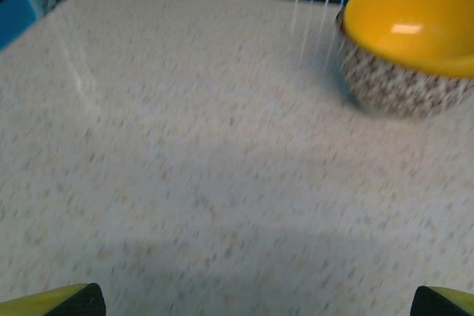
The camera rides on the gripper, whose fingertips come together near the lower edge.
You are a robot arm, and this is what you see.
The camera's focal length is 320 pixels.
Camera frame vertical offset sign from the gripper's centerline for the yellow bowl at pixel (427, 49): up
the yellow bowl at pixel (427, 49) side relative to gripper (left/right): right
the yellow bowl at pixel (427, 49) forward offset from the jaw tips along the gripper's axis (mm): 208
